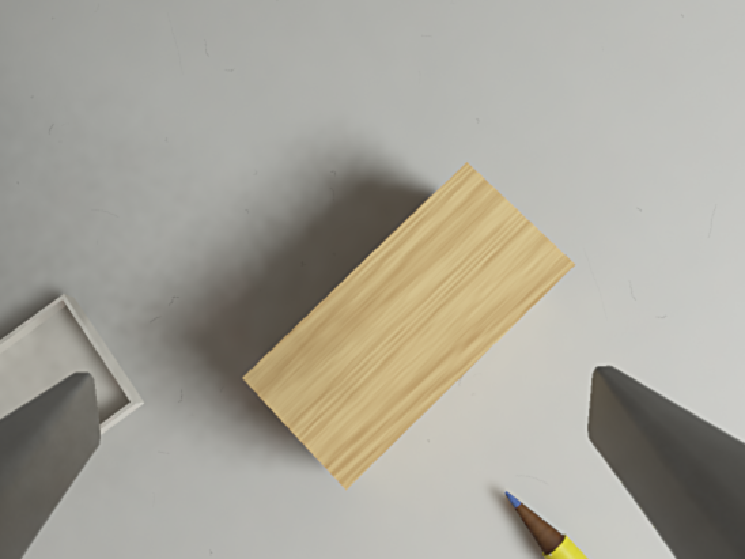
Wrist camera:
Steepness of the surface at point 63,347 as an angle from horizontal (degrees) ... 0
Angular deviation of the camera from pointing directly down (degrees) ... 9
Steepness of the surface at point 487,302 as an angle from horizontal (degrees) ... 0
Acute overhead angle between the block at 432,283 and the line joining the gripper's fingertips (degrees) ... 43
